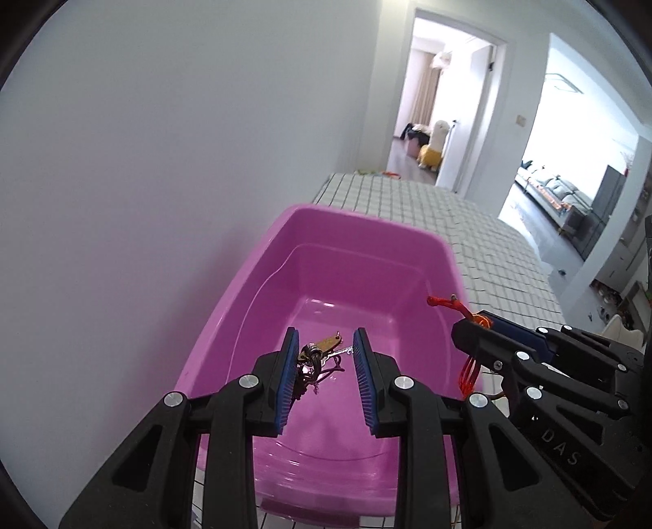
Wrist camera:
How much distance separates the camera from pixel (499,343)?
Around 9.5 centimeters.

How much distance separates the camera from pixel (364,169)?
Around 201.6 centimeters.

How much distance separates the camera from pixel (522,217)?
Around 318.9 centimeters.

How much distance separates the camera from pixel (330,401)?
Around 32.6 centimeters.

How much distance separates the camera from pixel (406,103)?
Around 432.2 centimeters.

